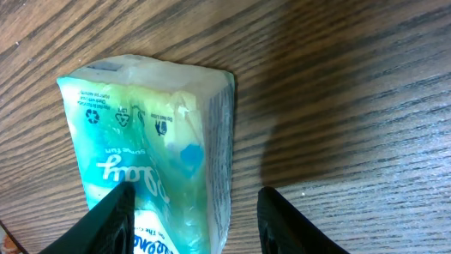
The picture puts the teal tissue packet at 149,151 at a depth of 3.3 inches.
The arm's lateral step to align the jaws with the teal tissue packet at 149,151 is 0.6 inches to the left.
